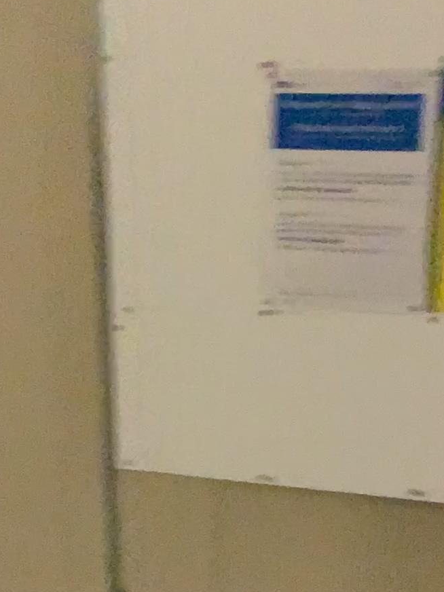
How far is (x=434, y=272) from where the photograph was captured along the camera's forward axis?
1923 millimetres

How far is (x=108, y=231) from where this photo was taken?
6.87 feet

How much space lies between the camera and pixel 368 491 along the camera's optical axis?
6.72 feet

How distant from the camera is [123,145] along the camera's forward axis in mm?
2058

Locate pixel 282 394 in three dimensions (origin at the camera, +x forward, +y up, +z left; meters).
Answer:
(2.06, -0.19, -0.11)

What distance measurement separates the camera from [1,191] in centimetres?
246

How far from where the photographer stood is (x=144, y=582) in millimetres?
2532

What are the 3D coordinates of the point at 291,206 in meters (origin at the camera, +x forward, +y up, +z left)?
(1.98, 0.16, -0.13)

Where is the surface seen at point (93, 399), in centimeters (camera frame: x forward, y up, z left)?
(249, -24, 30)

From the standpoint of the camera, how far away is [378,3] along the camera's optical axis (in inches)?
73.9

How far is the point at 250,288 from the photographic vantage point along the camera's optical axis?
2035mm

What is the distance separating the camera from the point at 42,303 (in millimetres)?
2474
